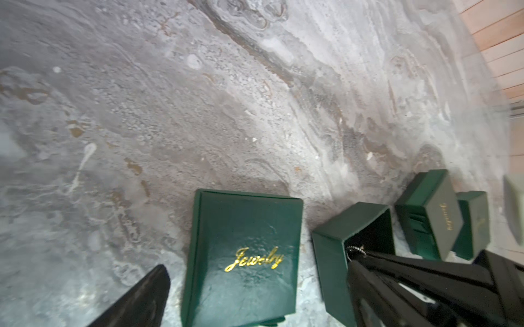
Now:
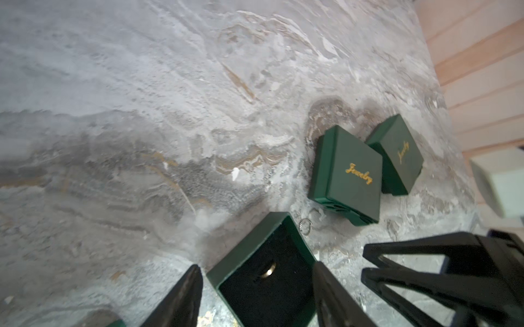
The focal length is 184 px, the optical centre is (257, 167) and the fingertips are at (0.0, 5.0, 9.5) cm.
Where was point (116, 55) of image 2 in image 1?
[343, 35]
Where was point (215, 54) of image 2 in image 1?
[386, 69]
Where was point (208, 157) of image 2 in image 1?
[361, 133]
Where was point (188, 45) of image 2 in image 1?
[376, 53]
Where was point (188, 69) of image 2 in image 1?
[371, 68]
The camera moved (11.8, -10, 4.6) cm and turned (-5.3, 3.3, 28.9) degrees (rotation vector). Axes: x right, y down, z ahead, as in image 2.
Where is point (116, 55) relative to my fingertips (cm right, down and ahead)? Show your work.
Same point in image 1: (343, 35)
Lens distortion: small
Corrected for the turn = (343, 35) rotated by (5.3, -3.3, -28.9) degrees = (254, -15)
Disparity in x = 254 - 116 = 138 px
Pixels from centre = 254 - 257 = -3 px
Depth = (focal length * move right - pixels from centre * move ahead) / disparity = (184 * 11.8 - (-3) * 4.6) / 138 = (2171.2 - (-13.8)) / 138 = 2185 / 138 = 15.8 cm
Right of the camera ~ -12.1 cm
Down from the camera ~ -9.0 cm
From the fingertips = (right, down, depth) - fingertips = (-12.1, -9.0, 15.8) - (0.0, 5.0, 9.5) = (-12.1, -14.0, 6.3) cm
Between the fingers? no
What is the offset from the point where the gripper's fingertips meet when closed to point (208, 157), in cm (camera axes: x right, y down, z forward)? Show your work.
Same point in image 1: (361, 133)
Lens distortion: small
Corrected for the turn = (361, 133) rotated by (5.3, -3.3, -28.9) degrees = (318, 73)
Disparity in x = 318 - 208 = 110 px
Pixels from centre = 318 - 257 = 61 px
Depth = (focal length * move right - pixels from centre * move ahead) / disparity = (184 * 11.8 - 61 * 4.6) / 110 = (2171.2 - 280.6) / 110 = 1890.6 / 110 = 17.2 cm
Right of the camera ~ -4.5 cm
Down from the camera ~ -0.8 cm
From the fingertips = (right, down, depth) - fingertips = (-4.5, -0.8, 17.2) - (0.0, 5.0, 9.5) = (-4.5, -5.8, 7.7) cm
Between the fingers? no
